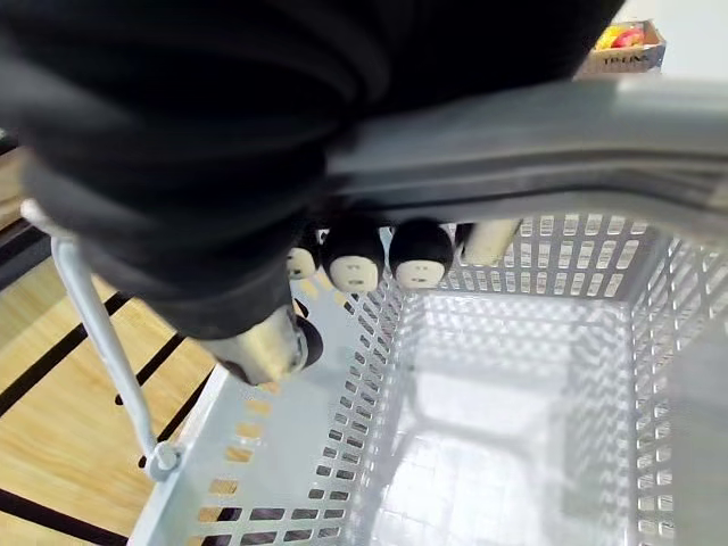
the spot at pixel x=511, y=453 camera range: 28.5 cm
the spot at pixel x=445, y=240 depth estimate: 9.0 cm
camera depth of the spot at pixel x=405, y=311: 37.9 cm
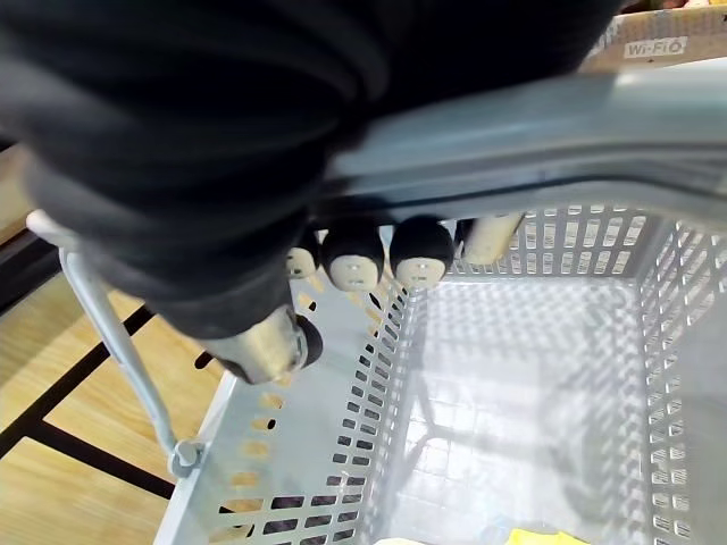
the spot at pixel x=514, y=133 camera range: 5.8 cm
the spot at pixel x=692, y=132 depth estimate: 5.0 cm
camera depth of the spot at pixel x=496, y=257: 10.6 cm
